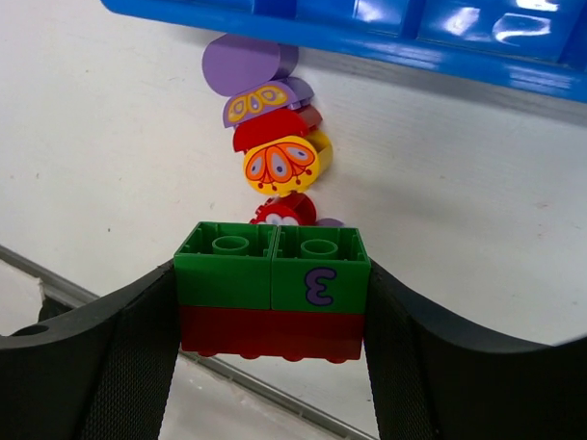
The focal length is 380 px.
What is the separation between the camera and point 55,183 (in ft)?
1.453

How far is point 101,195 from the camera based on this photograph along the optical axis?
419mm

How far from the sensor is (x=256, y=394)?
17.88 inches

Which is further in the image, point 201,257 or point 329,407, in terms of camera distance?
point 329,407

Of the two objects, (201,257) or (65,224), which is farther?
(65,224)

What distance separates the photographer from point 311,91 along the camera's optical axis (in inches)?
10.82

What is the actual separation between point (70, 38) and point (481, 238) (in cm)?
39.4

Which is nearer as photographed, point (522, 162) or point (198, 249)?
point (198, 249)

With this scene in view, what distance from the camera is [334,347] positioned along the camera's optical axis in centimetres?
12.9

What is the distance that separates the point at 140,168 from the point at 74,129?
89 mm

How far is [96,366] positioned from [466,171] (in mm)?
249

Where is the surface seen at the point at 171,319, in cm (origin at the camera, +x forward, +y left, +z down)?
(12.0, 3.9, 3.2)

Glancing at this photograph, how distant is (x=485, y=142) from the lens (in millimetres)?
246

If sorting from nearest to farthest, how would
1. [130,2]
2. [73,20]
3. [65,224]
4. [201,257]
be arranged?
[201,257] → [130,2] → [73,20] → [65,224]

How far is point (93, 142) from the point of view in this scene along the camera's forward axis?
0.389m

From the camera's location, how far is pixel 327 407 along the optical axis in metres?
0.414

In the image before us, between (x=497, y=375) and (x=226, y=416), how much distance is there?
519 mm

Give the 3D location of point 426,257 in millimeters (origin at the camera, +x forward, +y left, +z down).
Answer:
(294, -104, 29)

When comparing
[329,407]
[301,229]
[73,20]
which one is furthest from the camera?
[329,407]

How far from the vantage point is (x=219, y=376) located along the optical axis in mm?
468

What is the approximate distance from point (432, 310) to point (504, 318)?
0.793 ft

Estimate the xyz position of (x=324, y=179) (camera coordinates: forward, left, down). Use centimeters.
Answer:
(30.2, -2.4, -3.2)

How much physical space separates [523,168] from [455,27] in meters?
0.098
